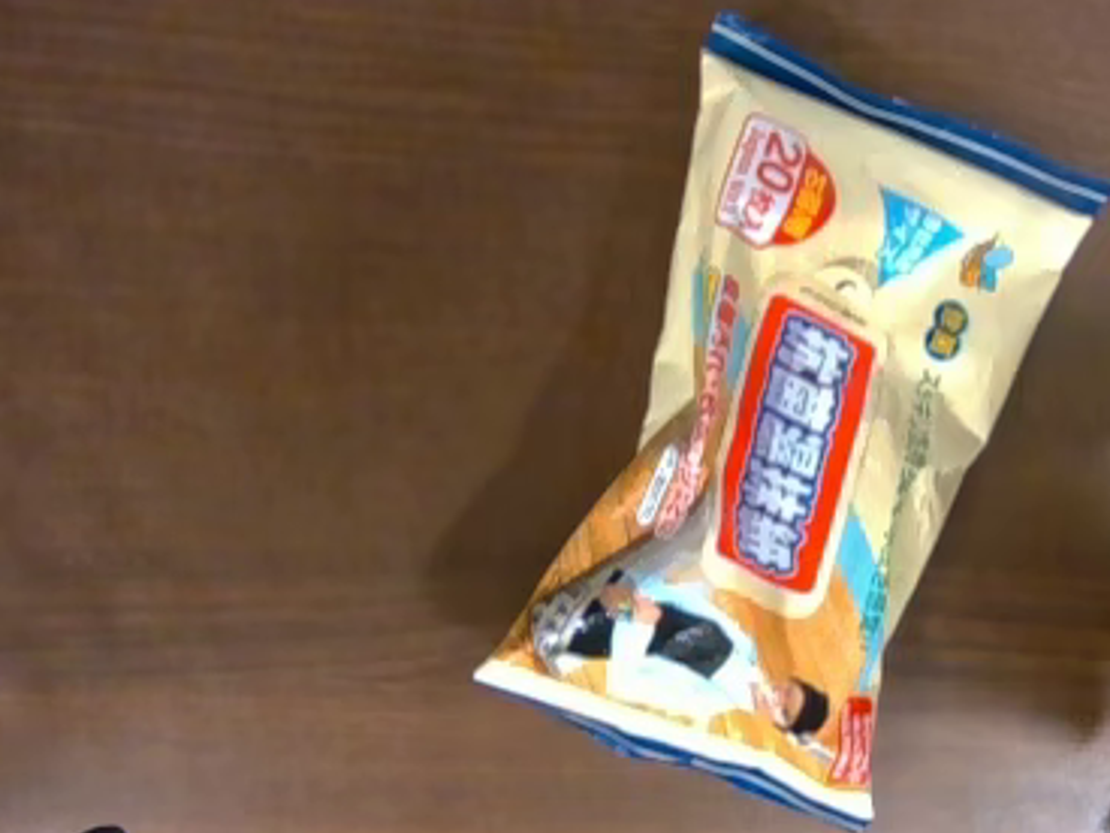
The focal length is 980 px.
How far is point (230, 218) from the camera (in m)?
0.311
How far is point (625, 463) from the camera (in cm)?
32.9
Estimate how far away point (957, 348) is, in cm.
31.8
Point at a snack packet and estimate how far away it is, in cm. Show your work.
Location: (882, 230)
Endpoints: (662, 760), (911, 106)
Apparent span = sqrt((911 - 662)^2 + (760 - 106)^2) = 700 px
Real span ≈ 21.9 cm
Depth = focal length * real span / apparent span = 980 * 21.9 / 700 = 30.7 cm
